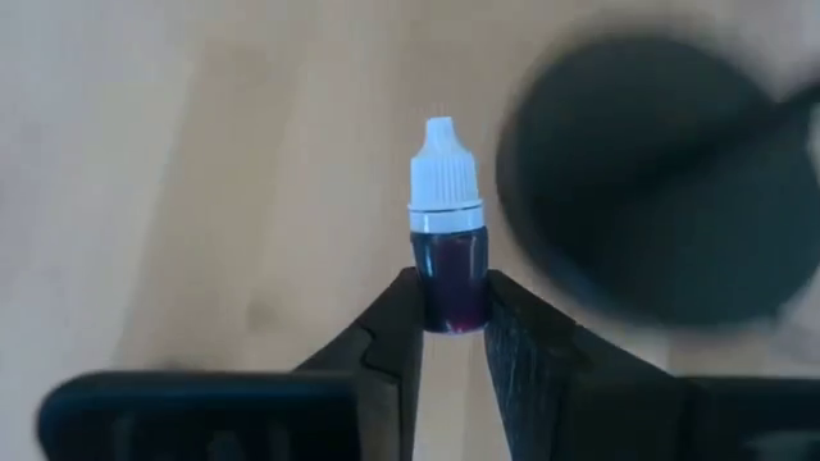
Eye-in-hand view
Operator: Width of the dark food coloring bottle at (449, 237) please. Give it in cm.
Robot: Approx. 1.7cm.
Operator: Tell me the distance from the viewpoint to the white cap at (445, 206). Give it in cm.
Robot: Approx. 9.1cm.
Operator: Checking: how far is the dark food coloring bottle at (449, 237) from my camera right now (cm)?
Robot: Approx. 9.2cm.
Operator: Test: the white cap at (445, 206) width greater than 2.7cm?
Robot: No.
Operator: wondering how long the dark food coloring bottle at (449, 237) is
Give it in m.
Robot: Approx. 0.051m.
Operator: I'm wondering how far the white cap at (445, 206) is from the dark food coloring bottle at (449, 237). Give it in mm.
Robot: Approx. 7mm.
